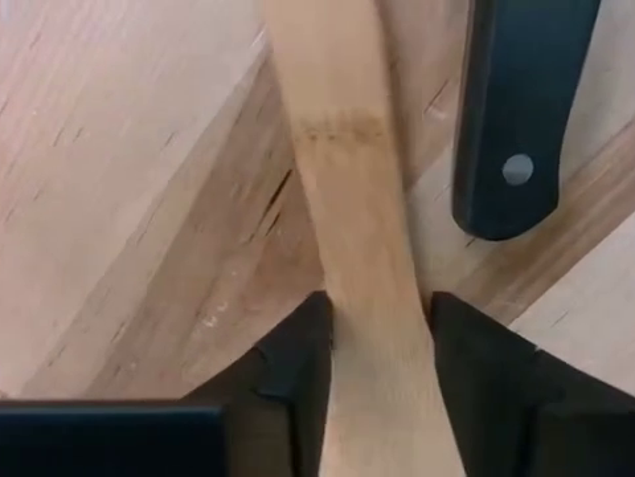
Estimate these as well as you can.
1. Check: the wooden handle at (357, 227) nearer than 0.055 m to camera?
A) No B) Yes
A) No
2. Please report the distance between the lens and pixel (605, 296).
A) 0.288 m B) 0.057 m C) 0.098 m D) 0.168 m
C) 0.098 m
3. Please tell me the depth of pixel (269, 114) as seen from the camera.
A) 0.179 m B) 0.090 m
B) 0.090 m
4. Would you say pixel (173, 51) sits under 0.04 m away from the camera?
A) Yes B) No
B) No
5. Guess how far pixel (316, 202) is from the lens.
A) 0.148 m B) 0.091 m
B) 0.091 m
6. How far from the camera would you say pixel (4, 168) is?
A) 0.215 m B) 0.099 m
B) 0.099 m
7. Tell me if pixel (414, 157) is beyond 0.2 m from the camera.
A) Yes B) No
B) No
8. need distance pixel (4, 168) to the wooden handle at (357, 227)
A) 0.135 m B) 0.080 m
B) 0.080 m
